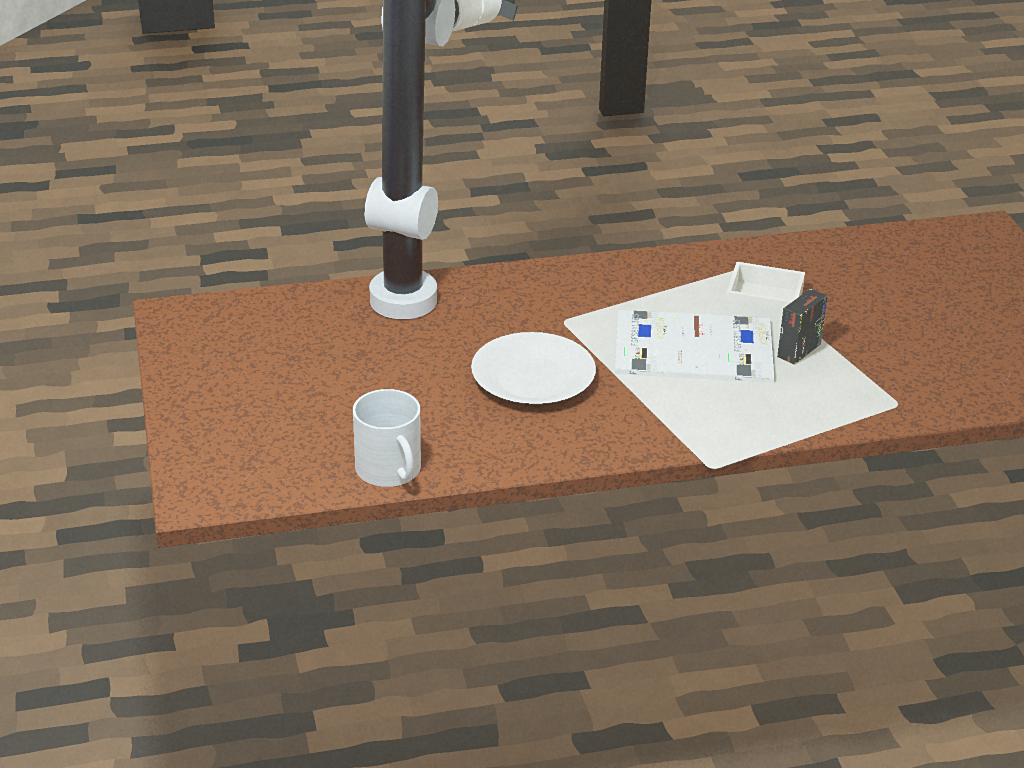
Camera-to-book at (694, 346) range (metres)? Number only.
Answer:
2.72
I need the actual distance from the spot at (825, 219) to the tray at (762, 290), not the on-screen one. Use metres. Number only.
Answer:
1.75
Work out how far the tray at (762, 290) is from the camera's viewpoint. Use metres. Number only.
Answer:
2.86
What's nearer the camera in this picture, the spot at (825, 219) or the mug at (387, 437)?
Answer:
mug at (387, 437)
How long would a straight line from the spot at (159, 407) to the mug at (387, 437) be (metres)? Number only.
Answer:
0.39
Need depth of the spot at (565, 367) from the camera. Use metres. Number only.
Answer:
2.68
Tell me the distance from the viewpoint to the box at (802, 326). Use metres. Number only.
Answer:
2.67
